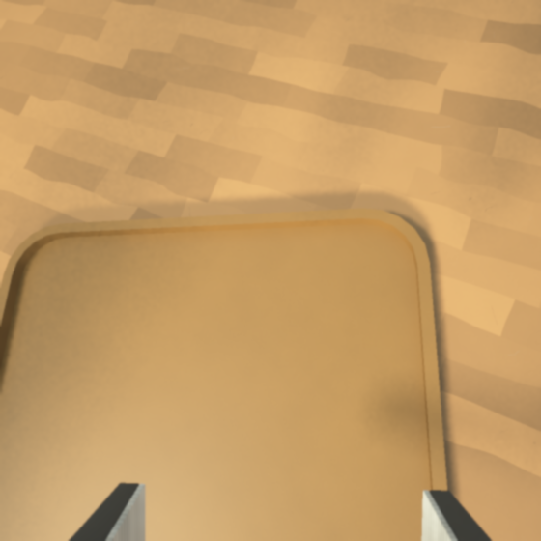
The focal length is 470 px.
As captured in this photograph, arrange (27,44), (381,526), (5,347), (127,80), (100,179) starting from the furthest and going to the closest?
1. (27,44)
2. (127,80)
3. (100,179)
4. (5,347)
5. (381,526)

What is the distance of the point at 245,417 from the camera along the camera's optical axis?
0.716ft

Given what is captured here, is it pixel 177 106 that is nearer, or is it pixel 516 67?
pixel 516 67

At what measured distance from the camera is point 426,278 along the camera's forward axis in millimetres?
217

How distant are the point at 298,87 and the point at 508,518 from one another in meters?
0.24

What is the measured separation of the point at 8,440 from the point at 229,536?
0.403 ft

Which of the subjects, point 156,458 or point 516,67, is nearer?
point 156,458

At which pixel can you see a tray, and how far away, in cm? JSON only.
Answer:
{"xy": [221, 377], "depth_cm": 22.7}

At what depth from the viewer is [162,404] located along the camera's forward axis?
0.23 m

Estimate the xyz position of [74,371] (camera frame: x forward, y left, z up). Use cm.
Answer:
(24.2, 10.1, -5.2)

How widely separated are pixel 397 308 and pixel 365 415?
51 millimetres

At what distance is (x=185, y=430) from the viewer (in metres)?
0.22

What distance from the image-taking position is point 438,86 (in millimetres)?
261

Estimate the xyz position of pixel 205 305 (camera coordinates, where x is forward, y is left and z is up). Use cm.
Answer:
(24.1, 3.3, -1.8)

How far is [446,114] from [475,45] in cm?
4.8

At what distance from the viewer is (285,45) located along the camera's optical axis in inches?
11.45

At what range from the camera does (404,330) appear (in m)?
0.22

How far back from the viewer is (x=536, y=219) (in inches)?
8.90
